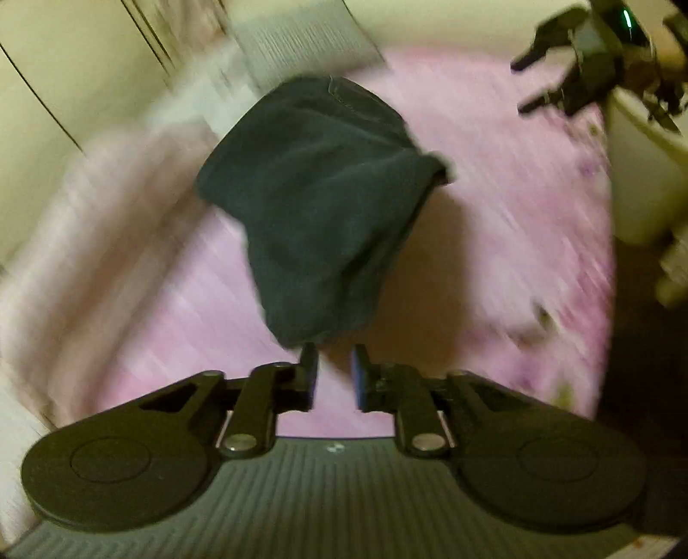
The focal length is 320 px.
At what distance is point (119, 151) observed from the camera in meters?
0.488

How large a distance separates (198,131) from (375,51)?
518 millimetres

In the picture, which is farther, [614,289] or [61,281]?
[61,281]

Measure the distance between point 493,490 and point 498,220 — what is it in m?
0.470

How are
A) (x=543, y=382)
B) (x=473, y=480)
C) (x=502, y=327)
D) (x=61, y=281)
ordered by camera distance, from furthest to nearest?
(x=61, y=281), (x=502, y=327), (x=543, y=382), (x=473, y=480)

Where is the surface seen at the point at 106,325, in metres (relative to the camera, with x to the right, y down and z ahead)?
(-0.466, 0.100, 0.522)

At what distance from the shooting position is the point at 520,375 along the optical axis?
1.088ft

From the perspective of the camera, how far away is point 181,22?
1264 millimetres

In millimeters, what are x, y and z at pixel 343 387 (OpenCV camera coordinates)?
(6, 144, 401)

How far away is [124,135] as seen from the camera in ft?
1.674

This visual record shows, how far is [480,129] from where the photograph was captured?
55.6cm

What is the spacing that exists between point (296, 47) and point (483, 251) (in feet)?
2.272

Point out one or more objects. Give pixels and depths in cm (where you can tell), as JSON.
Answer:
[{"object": "pink rose-print blanket", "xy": [494, 266], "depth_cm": 41.2}, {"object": "dark pants", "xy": [317, 206]}, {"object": "grey striped pillow", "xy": [301, 39], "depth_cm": 67.5}]

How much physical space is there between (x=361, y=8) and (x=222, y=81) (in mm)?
459

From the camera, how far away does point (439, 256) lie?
17.56 inches

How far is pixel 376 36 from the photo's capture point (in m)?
0.728

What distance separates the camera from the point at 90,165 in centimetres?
50.0

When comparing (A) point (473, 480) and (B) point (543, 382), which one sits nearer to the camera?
(A) point (473, 480)
